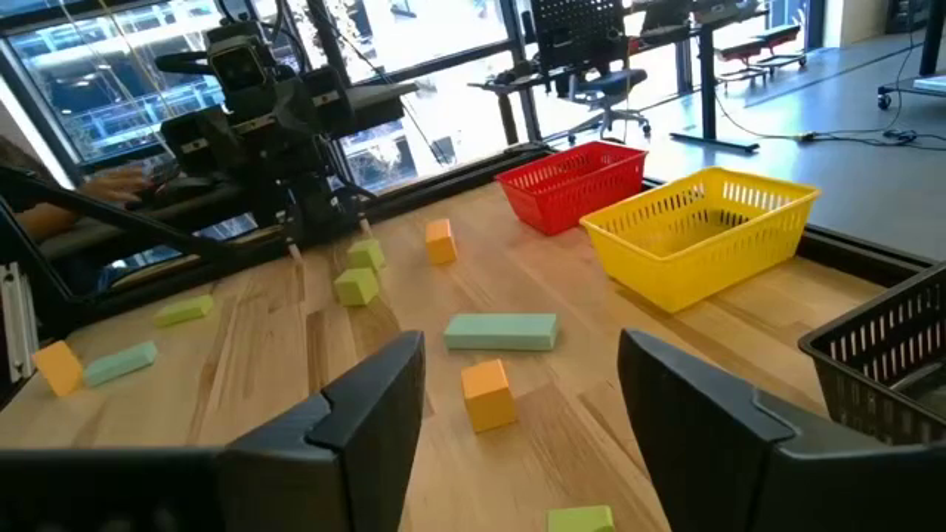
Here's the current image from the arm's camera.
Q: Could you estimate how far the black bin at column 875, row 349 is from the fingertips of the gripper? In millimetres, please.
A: About 251 millimetres from the black bin at column 875, row 349.
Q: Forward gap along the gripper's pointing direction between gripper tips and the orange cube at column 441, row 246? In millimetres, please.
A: The orange cube at column 441, row 246 is 414 millimetres ahead.
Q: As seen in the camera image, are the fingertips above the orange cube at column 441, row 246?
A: No.
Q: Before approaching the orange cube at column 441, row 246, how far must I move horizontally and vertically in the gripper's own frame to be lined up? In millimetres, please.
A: It's 58 millimetres left and 109 millimetres down in the gripper's frame.
